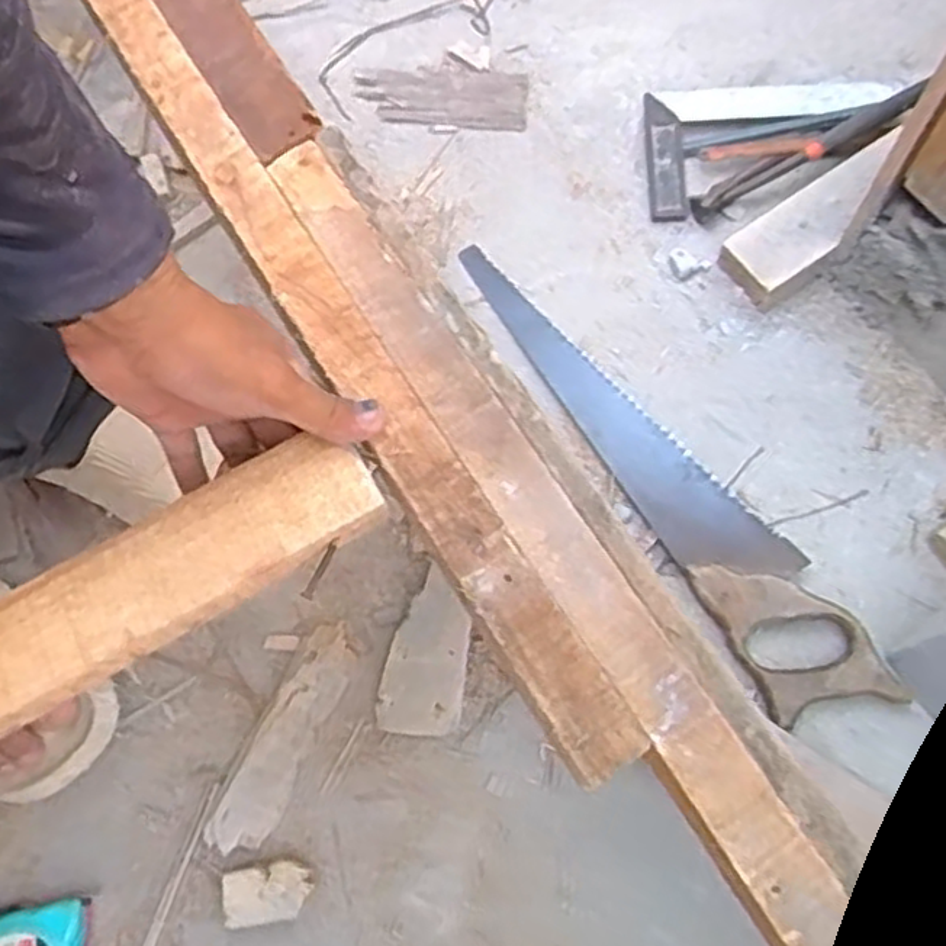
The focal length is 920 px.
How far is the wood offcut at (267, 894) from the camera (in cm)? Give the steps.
Edge pixels: (221, 901), (314, 884)
Actual span ≈ 6.4 cm
Span in the image = sqrt((314 - 221)^2 + (901 - 884)^2) = 95 px
Depth = focal length * actual span / span in the image = 920 * 6.4 / 95 = 62.0 cm
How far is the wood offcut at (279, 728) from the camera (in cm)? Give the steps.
Edge pixels: (344, 629), (225, 857)
Actual span ≈ 18.4 cm
Span in the image = sqrt((344 - 225)^2 + (857 - 629)^2) = 257 px
Depth = focal length * actual span / span in the image = 920 * 18.4 / 257 = 65.9 cm
